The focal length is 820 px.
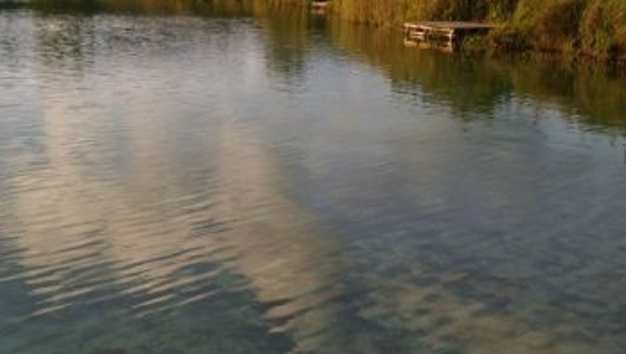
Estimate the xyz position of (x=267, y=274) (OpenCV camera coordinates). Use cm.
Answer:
(-32, 66, 559)

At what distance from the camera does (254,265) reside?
225 inches

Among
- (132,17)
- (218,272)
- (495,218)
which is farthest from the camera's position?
(132,17)

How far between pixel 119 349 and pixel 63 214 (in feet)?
8.16

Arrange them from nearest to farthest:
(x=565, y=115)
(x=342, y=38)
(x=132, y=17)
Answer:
(x=565, y=115) → (x=342, y=38) → (x=132, y=17)

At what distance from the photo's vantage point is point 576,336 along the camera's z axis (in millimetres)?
4834

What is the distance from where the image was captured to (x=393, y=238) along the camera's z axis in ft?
21.1

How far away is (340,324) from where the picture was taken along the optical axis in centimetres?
487

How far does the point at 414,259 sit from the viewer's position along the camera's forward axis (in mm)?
5983

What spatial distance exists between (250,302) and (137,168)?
354 centimetres

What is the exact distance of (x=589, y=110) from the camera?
12935 mm

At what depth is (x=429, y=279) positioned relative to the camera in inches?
222

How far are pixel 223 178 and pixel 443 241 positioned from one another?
2.52 metres

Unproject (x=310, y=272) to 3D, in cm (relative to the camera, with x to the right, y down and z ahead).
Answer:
(-2, 65, 565)

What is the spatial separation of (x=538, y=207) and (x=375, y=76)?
9.31 meters

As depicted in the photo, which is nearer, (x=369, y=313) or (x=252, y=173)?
(x=369, y=313)

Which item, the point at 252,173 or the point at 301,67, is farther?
the point at 301,67

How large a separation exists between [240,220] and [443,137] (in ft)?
14.9

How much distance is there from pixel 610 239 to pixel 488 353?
255 centimetres

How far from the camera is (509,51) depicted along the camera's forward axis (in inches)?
829

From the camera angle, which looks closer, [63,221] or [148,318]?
[148,318]

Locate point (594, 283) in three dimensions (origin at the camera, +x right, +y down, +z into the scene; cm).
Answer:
(191, 72, 571)

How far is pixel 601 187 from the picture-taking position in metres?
8.32
